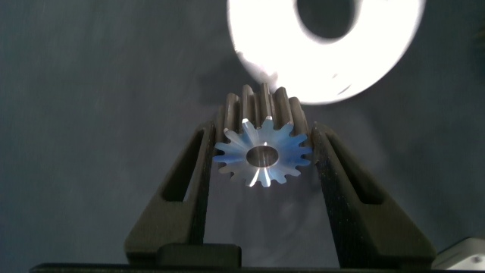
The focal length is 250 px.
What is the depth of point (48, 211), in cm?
21.1
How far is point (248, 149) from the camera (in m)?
0.111
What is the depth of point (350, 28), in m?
0.188
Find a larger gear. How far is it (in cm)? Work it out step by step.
Position in the image: (264, 155)
Edges: (217, 130), (309, 141)
Size in pixels = sqrt((309 - 217)**2 + (141 - 130)**2) = 93 px
Actual size ~ 4.3 cm
Depth = focal length * actual size / size in pixels = 250 * 4.3 / 93 = 11.6 cm
